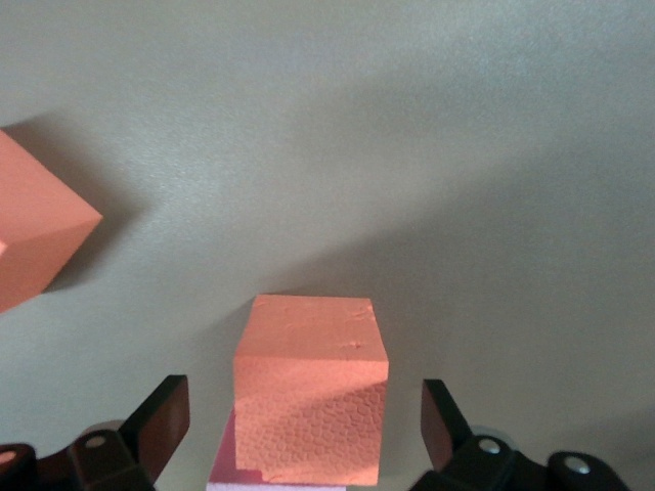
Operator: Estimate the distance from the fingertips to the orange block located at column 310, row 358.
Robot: The fingertips are 2.5 centimetres from the orange block located at column 310, row 358.
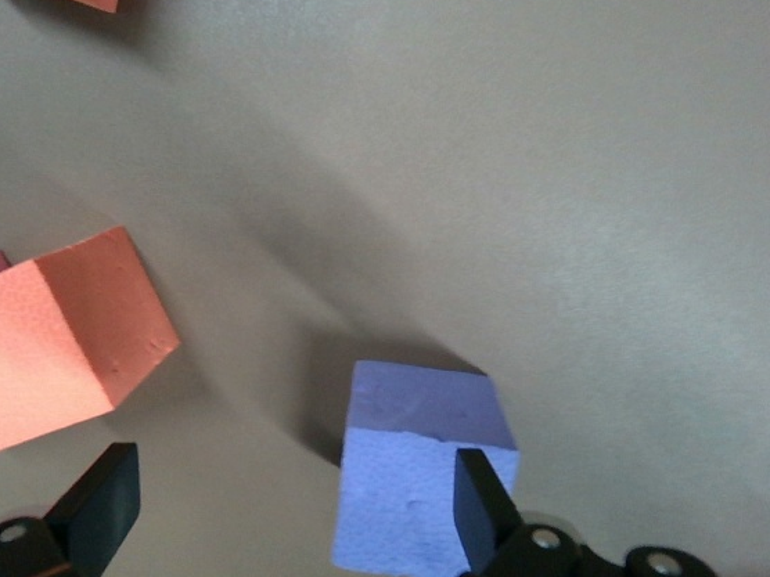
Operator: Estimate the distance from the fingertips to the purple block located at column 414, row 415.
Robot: The fingertips are 5.2 centimetres from the purple block located at column 414, row 415.
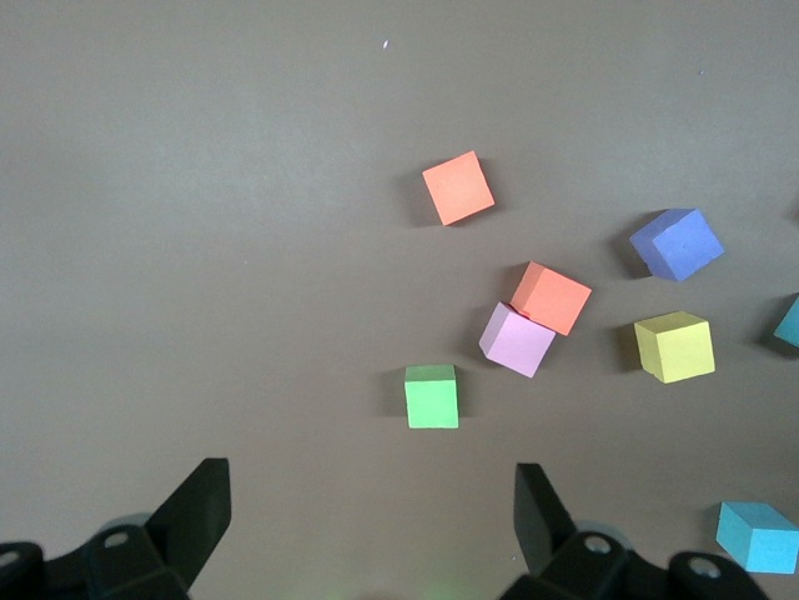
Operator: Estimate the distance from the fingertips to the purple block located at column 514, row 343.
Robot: The fingertips are 41.1 centimetres from the purple block located at column 514, row 343.
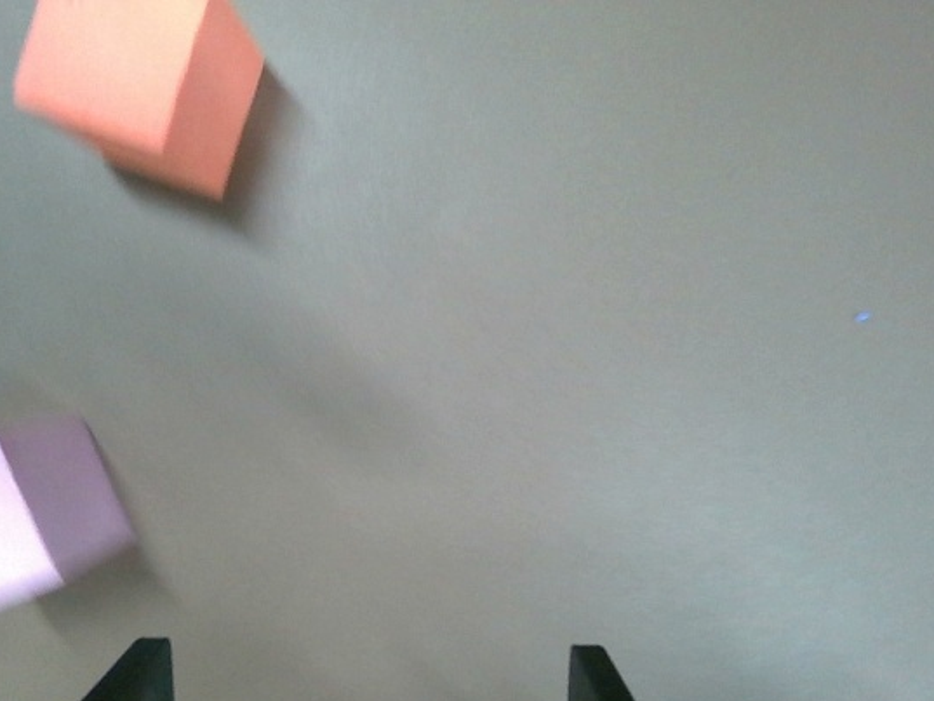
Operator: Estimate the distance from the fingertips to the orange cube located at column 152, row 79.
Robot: The fingertips are 21.4 centimetres from the orange cube located at column 152, row 79.
